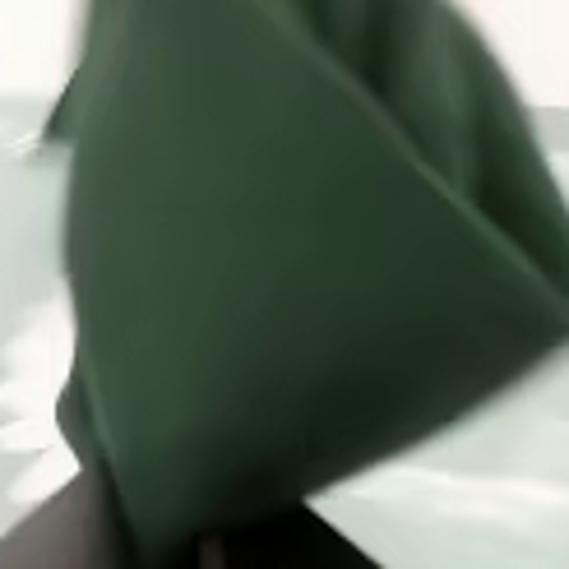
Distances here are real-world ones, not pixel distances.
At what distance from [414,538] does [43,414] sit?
169 mm

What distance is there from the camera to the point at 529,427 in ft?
1.31

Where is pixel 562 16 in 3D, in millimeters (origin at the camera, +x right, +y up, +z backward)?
(93, 91, -369)

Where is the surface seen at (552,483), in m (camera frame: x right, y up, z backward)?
(0.096, -0.072, -0.400)

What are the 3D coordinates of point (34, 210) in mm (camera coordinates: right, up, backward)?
(-110, 33, -457)

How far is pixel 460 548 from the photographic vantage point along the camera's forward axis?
41.4 cm

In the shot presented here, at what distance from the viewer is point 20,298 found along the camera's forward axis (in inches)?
18.33

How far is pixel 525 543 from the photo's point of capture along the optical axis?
1.332 feet

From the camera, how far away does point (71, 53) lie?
43.9 cm

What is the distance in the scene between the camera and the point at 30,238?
1.509 ft

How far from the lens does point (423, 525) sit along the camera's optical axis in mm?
417

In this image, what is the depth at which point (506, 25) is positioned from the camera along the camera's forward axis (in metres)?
0.38

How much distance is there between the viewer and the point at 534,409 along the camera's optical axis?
1.308 ft

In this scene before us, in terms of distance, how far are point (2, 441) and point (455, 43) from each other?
26.5cm

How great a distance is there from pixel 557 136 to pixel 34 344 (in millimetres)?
236
